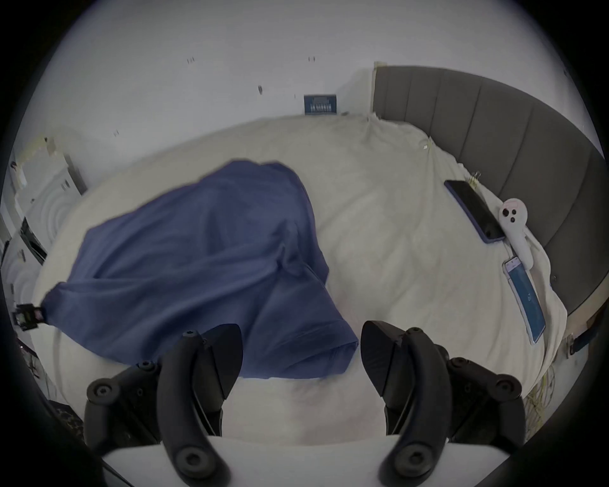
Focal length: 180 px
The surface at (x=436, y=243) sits 20.8 cm from the camera.
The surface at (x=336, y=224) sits 23.6 cm from the camera.
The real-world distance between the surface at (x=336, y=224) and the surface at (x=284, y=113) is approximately 88.6 cm.
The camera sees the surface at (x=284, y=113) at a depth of 79.4 cm.
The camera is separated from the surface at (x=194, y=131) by 75.4 cm.
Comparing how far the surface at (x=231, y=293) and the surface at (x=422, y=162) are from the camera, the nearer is the surface at (x=231, y=293).
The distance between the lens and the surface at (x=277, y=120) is 70.3 cm.
